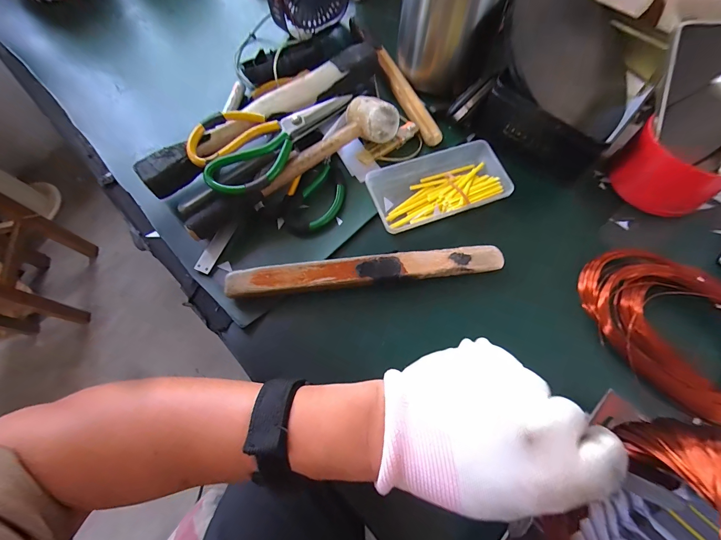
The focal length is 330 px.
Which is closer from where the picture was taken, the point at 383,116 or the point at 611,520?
the point at 611,520

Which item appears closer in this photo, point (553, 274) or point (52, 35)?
point (553, 274)

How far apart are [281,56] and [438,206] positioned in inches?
11.78

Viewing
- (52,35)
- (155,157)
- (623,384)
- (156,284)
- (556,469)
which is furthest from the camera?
(156,284)

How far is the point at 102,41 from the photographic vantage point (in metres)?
0.568

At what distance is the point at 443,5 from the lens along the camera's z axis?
0.371m

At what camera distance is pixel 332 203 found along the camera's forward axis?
0.379 meters

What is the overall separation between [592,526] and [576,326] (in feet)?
0.590

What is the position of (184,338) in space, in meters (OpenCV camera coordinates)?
(-0.643, 0.248, 1.187)

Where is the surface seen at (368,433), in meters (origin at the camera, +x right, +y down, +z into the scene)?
(0.005, 0.097, 0.193)

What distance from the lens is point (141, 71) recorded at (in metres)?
0.555

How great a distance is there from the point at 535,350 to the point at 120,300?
1.267 meters

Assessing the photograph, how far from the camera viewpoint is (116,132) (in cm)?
40.8

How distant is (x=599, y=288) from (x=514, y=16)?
29.9 cm

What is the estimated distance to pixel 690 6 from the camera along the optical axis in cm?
42.3

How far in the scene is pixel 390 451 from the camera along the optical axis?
18.3 cm

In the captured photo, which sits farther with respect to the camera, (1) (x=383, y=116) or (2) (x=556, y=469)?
(1) (x=383, y=116)

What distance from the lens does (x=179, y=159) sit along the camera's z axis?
1.182ft

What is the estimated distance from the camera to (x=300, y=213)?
14.85 inches

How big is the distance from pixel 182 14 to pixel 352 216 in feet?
1.980

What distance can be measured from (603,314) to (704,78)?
0.394 meters

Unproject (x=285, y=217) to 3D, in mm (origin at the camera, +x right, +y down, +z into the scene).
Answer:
(-86, -61, 375)

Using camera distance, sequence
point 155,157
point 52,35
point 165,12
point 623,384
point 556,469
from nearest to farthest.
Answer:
point 556,469, point 623,384, point 155,157, point 52,35, point 165,12
